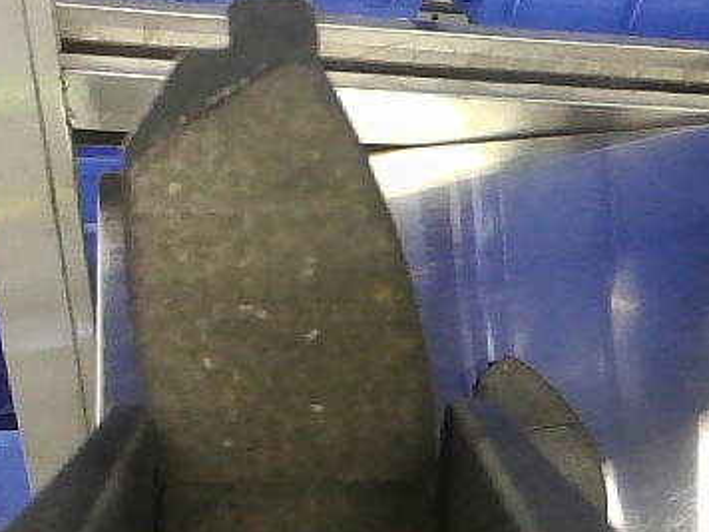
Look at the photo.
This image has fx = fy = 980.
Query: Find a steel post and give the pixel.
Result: (10, 126)
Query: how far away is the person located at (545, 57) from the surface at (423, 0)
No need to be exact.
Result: Can't see any person.
